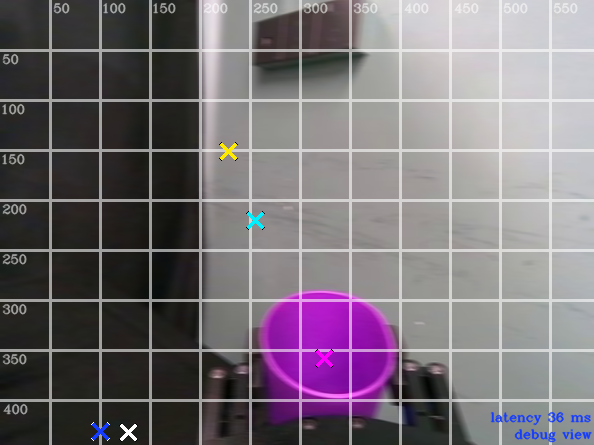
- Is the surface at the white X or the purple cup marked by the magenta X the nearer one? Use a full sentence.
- Between the surface at the white X and the purple cup marked by the magenta X, the one closer to the camera is the purple cup marked by the magenta X.
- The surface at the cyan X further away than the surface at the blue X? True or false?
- true
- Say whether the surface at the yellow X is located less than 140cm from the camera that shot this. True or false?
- true
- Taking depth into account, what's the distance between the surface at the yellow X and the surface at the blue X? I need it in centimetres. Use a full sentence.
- The straight-line distance between the surface at the yellow X and the surface at the blue X is 69.3cm.
